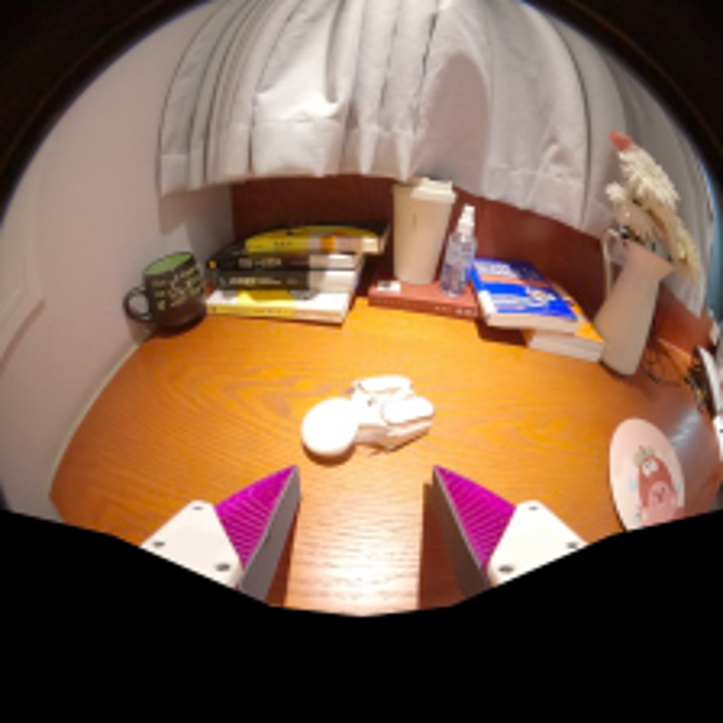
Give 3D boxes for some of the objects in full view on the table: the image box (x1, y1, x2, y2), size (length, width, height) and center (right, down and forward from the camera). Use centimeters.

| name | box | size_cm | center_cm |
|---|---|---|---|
| white plastic device | [300, 374, 436, 458] | [10.3, 5.7, 3.2] | [0.3, 5.1, 22.7] |

